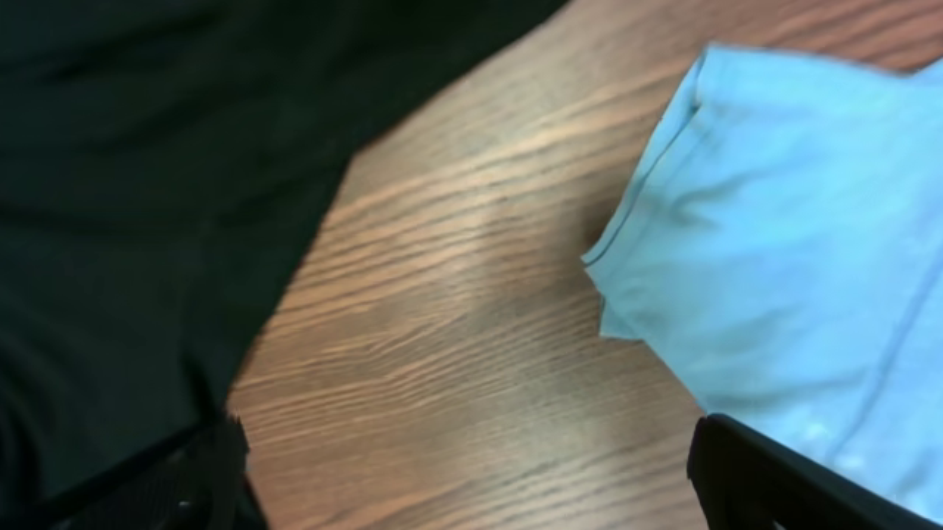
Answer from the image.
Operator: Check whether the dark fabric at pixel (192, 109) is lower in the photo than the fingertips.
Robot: no
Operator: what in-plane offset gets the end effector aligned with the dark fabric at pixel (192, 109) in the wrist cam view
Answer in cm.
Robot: 14.8 left; 4.1 up
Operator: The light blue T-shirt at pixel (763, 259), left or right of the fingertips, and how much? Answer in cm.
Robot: 13.1 right
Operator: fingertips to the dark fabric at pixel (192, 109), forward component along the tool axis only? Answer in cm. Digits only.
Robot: 19.1
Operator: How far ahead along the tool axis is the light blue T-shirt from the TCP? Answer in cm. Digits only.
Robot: 12.2
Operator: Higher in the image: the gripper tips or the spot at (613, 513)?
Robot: the gripper tips
